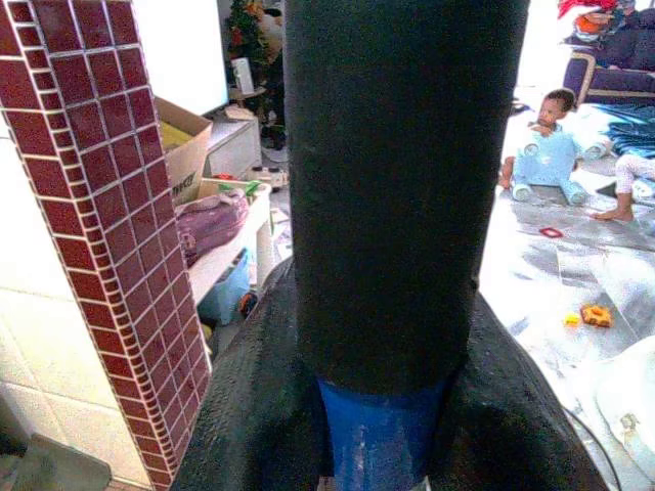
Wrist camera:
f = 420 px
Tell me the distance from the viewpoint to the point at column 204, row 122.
106.8 centimeters
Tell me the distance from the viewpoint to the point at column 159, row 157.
59.1 centimeters
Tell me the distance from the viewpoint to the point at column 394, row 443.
6.2 centimeters
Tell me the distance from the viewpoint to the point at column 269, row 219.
118.0 centimeters
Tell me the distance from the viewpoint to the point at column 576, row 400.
99.4 centimeters
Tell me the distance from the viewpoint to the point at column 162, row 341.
65.2 centimeters
